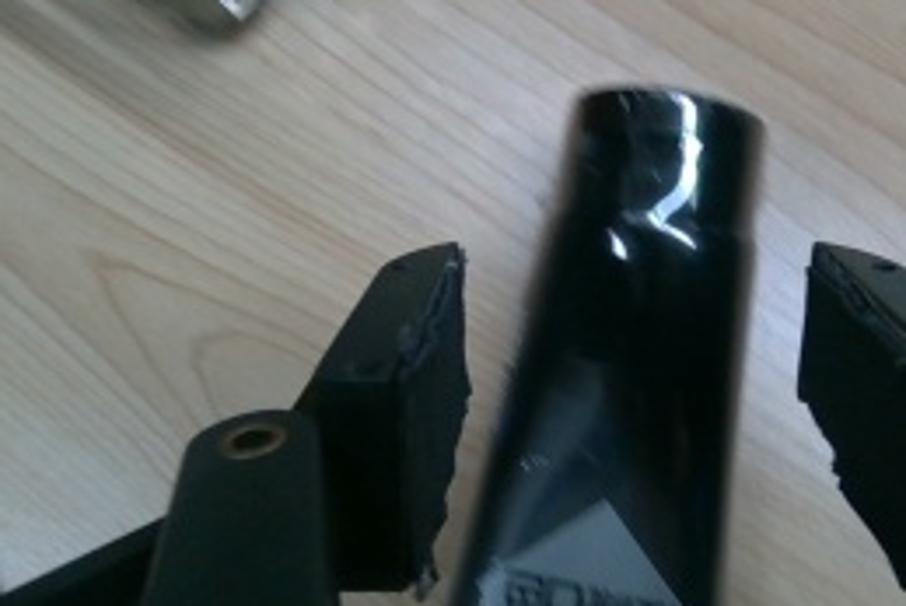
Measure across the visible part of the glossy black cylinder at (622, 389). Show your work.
Physical size ≈ 3.7 cm
Endpoints: (514, 380), (737, 400)
Size in the image = √((737 - 514)² + (400 - 380)²) = 224 px
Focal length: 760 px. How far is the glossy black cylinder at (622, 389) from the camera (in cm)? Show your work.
Depth = focal length · physical size / size in the image = 760 · 3.7 / 224 = 12.6 cm
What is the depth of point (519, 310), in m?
0.162
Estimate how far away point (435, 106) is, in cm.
16.9
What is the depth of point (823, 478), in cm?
15.6
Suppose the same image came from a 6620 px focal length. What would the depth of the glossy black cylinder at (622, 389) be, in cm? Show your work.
Depth = focal length · physical size / size in the image = 6620 · 3.7 / 224 = 109.3 cm
